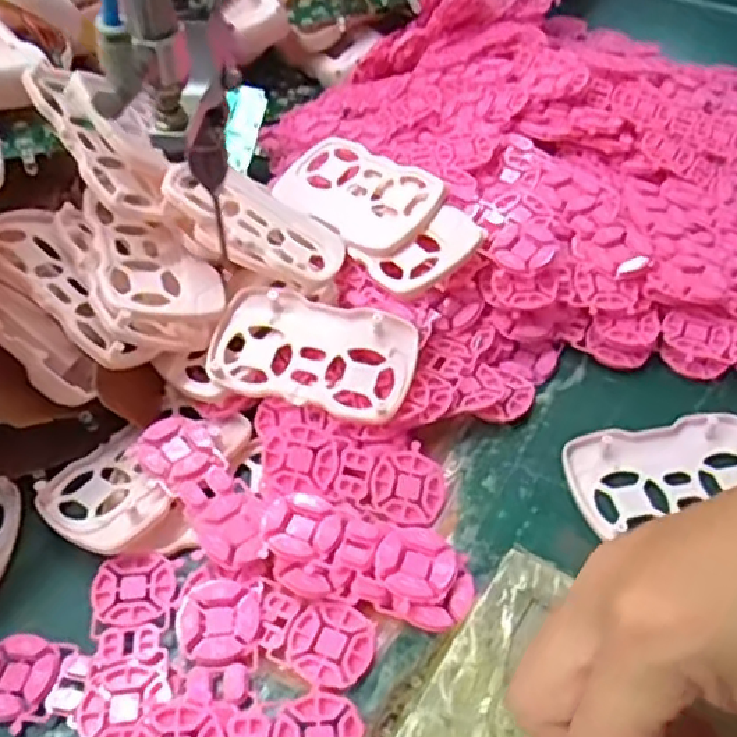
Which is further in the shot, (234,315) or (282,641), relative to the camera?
(234,315)

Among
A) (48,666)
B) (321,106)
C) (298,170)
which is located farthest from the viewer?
(321,106)

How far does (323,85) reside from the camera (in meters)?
0.564

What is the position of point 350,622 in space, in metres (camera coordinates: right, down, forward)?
(-0.007, 0.094, 0.288)

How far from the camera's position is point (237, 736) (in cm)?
25.4

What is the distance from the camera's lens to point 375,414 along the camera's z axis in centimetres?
32.8

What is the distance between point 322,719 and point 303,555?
0.058 m

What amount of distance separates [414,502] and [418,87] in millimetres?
288

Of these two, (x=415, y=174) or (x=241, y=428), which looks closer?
(x=241, y=428)

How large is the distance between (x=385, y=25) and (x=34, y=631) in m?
0.457

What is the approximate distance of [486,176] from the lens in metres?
0.429

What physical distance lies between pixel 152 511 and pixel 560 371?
20.0 cm

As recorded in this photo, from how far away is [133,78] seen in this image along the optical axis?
0.650ft

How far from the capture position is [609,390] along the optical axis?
0.374m

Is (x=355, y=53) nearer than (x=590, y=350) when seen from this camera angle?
No

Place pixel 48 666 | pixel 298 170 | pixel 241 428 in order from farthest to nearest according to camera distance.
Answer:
pixel 298 170 > pixel 241 428 > pixel 48 666

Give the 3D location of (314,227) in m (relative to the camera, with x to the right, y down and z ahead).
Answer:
(-0.027, -0.070, 0.391)

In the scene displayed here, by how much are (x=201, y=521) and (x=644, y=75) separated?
38.9cm

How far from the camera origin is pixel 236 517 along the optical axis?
309 millimetres

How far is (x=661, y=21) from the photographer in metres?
0.669

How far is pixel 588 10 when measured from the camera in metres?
0.695

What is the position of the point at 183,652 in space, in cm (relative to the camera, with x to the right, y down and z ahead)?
(-6.6, 10.1, 27.7)

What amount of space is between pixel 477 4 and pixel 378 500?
14.41 inches
